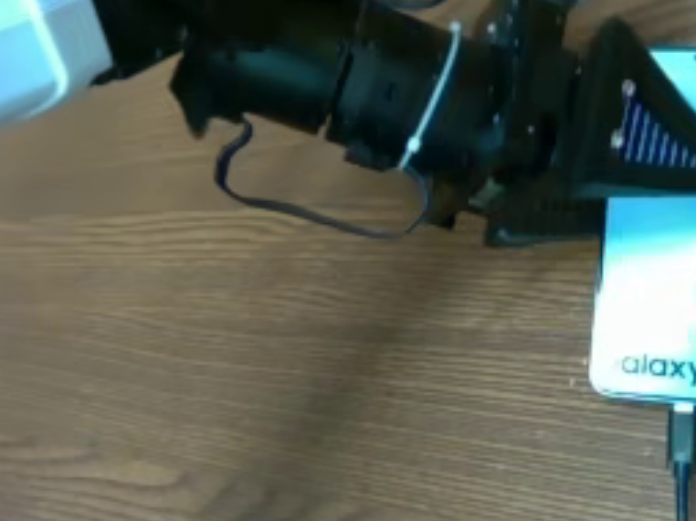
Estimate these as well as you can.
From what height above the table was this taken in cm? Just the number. 37.3
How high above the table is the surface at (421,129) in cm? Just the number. 13.1
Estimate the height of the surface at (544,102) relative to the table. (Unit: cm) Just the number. 10.6
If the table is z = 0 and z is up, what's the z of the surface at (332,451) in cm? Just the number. 0.0
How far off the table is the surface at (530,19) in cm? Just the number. 11.9
